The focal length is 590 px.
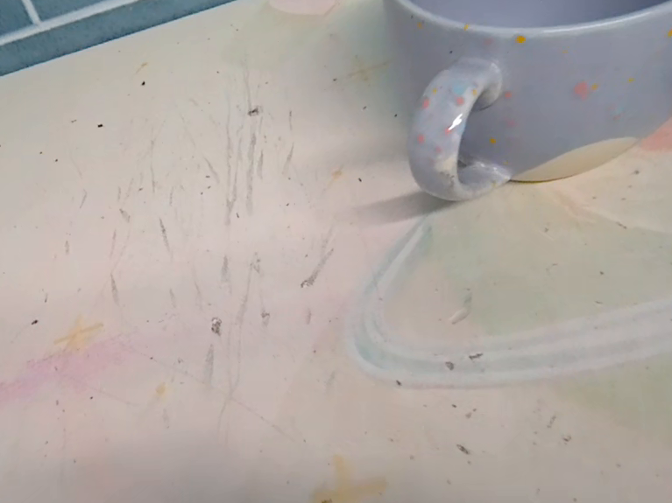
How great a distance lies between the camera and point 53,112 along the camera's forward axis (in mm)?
374

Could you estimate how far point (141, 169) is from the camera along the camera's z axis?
1.042 feet

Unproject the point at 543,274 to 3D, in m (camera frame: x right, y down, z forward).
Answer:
(0.074, 0.009, 0.235)

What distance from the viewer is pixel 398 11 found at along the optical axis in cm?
21.3

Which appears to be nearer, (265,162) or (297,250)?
(297,250)

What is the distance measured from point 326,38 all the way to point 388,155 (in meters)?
0.113

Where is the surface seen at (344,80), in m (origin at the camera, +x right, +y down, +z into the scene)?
(0.001, -0.086, 0.333)

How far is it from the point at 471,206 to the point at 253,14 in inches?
8.77

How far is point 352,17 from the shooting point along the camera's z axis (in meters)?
0.374

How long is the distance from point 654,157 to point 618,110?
0.061 metres

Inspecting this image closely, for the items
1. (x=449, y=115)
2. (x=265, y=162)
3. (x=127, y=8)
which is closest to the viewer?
(x=449, y=115)

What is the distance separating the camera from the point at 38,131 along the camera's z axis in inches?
14.31

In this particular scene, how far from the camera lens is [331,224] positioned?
0.267m

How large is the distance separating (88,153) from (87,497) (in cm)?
20.4

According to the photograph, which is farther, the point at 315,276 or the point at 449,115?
the point at 315,276

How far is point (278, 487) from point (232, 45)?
0.275 m

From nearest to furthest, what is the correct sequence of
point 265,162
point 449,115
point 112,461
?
1. point 449,115
2. point 112,461
3. point 265,162

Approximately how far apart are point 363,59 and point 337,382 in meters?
0.193

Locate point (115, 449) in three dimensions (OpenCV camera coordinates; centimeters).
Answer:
(-8.6, 7.2, 21.3)

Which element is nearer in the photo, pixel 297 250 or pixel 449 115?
pixel 449 115

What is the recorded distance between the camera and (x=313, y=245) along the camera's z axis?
26.1 centimetres

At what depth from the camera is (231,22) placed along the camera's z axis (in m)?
0.400

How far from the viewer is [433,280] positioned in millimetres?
240
